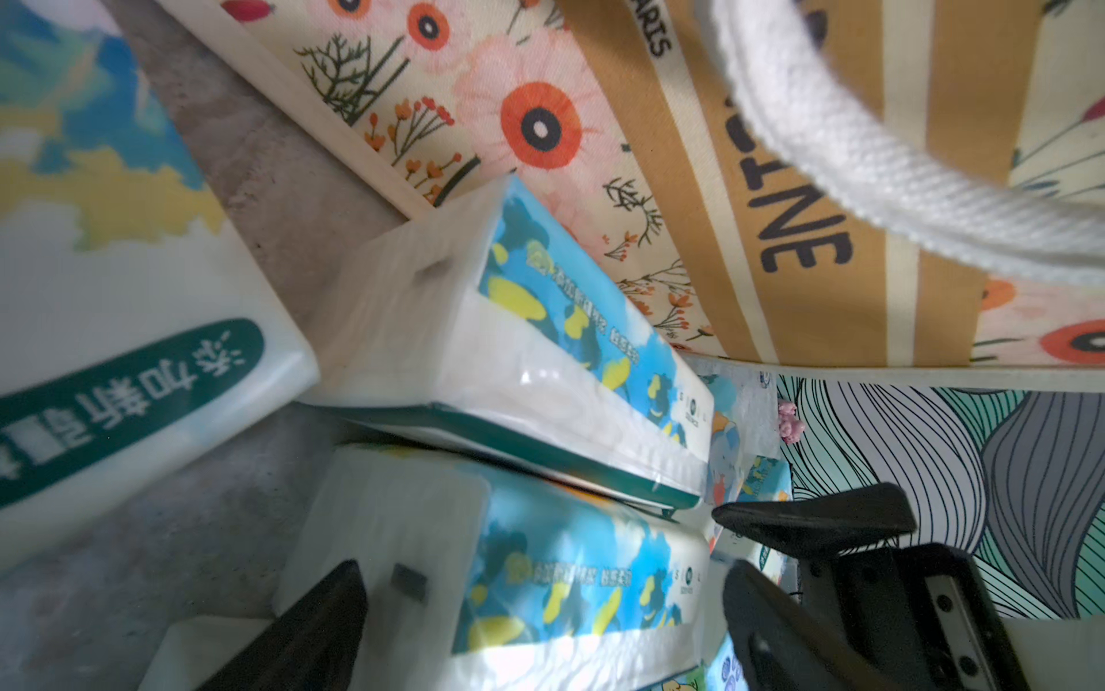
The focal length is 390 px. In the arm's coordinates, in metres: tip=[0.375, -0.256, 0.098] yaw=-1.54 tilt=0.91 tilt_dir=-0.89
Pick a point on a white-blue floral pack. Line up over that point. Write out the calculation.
White-blue floral pack: at (418, 527)
Going straight down, the gripper lands at: (545, 571)
Offset right in the image ~ -0.024 m
Offset up in the image ~ 0.011 m
Image right, in the arm's axes = (cos(yaw), sin(yaw)) = (cos(-1.54), sin(-1.54)) = (0.031, -1.000)
Image up, in the arm's axes = (-sin(yaw), cos(yaw)) = (1.000, 0.031)
Move = offset right * image right + offset up * image up = -0.024 * (0.031, -1.000) + 0.011 * (1.000, 0.031) = (0.010, 0.024) m
Goal = tip + move = (0.375, -0.256) + (0.010, 0.024) = (0.385, -0.232) m
Distance to move = sqrt(0.010**2 + 0.024**2) = 0.026 m
Lined up to begin with (within 0.02 m)? 0.026 >= 0.02, so no
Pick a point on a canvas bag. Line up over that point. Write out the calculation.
Canvas bag: at (778, 239)
Going straight down, the gripper lands at: (545, 571)
Offset right in the image ~ 0.098 m
Offset up in the image ~ 0.092 m
Image right, in the arm's axes = (cos(yaw), sin(yaw)) = (cos(-1.54), sin(-1.54)) = (0.031, -1.000)
Image up, in the arm's axes = (-sin(yaw), cos(yaw)) = (1.000, 0.031)
Move = offset right * image right + offset up * image up = 0.098 * (0.031, -1.000) + 0.092 * (1.000, 0.031) = (0.095, -0.095) m
Goal = tip + move = (0.375, -0.256) + (0.095, -0.095) = (0.470, -0.351) m
Distance to move = sqrt(0.095**2 + (-0.095)**2) = 0.134 m
Lined up to begin with (within 0.02 m)? 0.134 >= 0.02, so no
